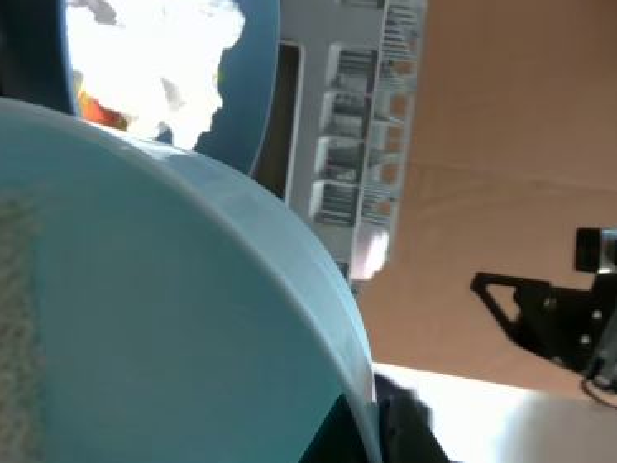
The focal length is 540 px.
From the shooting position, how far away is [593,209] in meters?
0.96

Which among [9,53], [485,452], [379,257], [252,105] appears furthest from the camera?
[485,452]

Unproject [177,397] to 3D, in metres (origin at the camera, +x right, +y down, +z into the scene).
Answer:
(-0.031, 0.040, 0.134)

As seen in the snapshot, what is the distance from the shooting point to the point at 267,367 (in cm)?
12.4

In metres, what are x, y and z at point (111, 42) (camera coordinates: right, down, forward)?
(-0.070, -0.068, 0.201)

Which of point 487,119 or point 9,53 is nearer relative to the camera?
point 9,53

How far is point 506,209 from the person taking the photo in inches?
39.24

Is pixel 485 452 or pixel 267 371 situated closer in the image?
pixel 267 371

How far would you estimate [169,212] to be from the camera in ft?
0.36

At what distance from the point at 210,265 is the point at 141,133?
152mm

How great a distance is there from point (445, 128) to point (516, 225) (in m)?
0.23

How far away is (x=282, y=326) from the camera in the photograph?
117 millimetres

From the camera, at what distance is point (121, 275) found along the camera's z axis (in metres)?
0.13

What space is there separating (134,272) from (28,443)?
0.05 metres

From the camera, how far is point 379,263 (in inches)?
24.07

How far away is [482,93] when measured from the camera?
99.7 centimetres

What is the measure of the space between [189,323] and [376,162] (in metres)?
0.85
